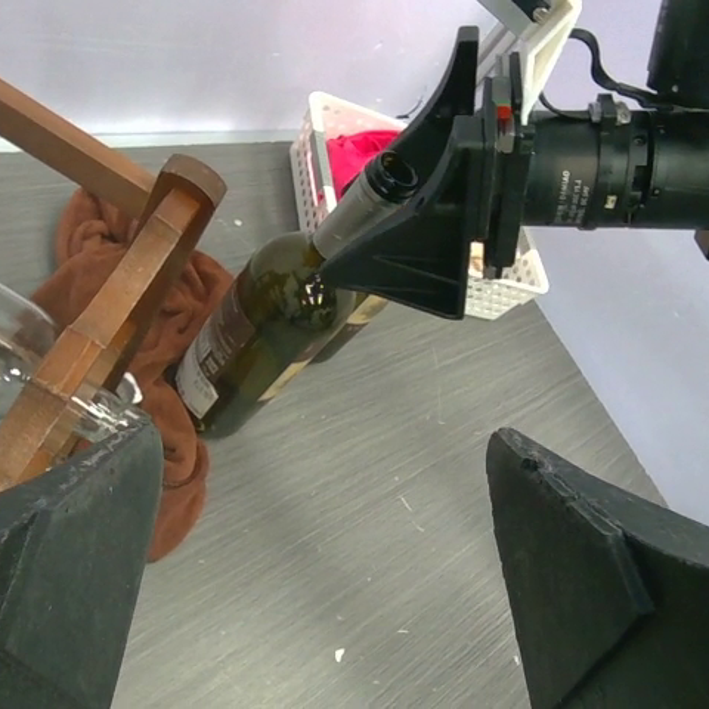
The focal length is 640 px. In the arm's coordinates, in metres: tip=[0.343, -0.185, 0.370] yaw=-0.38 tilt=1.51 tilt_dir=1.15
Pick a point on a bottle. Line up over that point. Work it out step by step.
Bottle: pixel (278, 316)
Going straight down, the gripper lands at: (66, 674)
Offset right in the picture ≈ 0.056 m
Offset up in the picture ≈ 0.180 m
Picture right, in the arm's axes = (cos(yaw), sin(yaw)) = (cos(-0.38), sin(-0.38)) = (0.929, -0.371)
Picture up, in the arm's axes = (-sin(yaw), cos(yaw)) = (0.371, 0.929)
Move = offset right × picture right + offset up × picture up = 0.056 × (0.929, -0.371) + 0.180 × (0.371, 0.929) = (0.119, 0.146) m
Target = tip + move = (0.343, -0.185) + (0.119, 0.146) = (0.462, -0.039) m
Length of the move = √(0.119² + 0.146²) = 0.188 m
Lined up before the move (within 0.02 m)? 0.188 ≥ 0.02, so no
